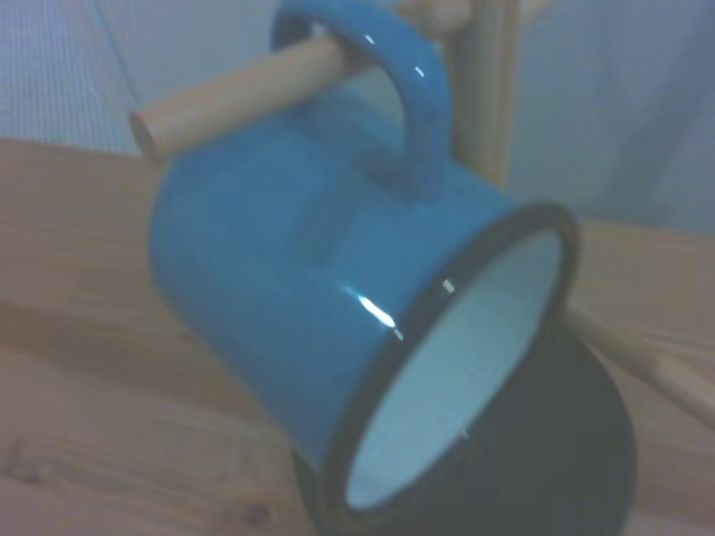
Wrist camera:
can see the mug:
YES
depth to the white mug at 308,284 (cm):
not in view
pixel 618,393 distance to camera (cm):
30.8
